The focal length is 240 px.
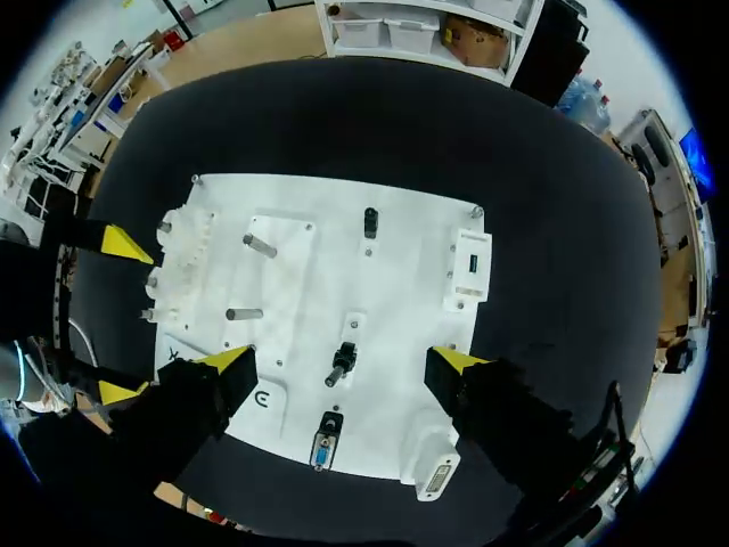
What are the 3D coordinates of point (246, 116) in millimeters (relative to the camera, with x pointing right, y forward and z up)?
(-129, 233, 185)

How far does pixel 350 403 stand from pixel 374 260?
0.113 m

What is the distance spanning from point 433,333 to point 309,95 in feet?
0.925

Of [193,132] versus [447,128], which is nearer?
[447,128]

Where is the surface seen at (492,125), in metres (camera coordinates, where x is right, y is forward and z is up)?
(0.155, 0.199, 0.156)

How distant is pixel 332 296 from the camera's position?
0.180m

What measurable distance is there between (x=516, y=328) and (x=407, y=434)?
0.126m

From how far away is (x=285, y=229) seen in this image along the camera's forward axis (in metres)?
0.189

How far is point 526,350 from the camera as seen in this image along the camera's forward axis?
161 mm

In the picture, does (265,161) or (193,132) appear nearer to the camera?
(265,161)

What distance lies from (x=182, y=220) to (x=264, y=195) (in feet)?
0.266

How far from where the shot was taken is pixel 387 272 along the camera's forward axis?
0.586 feet

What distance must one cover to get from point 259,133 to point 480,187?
23.5 centimetres

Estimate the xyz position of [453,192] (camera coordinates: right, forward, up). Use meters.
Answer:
(0.089, 0.191, 0.066)

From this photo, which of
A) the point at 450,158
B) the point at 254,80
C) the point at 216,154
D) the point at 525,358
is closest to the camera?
the point at 525,358

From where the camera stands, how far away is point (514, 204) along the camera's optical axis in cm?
18.3

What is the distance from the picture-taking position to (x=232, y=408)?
74 millimetres

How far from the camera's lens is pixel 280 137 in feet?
0.721

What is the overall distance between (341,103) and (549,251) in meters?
0.263

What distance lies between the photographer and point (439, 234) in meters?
0.179

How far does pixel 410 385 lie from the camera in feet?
0.531

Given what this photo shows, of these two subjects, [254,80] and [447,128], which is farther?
[254,80]

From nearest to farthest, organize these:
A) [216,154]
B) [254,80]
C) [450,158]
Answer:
[450,158] → [216,154] → [254,80]
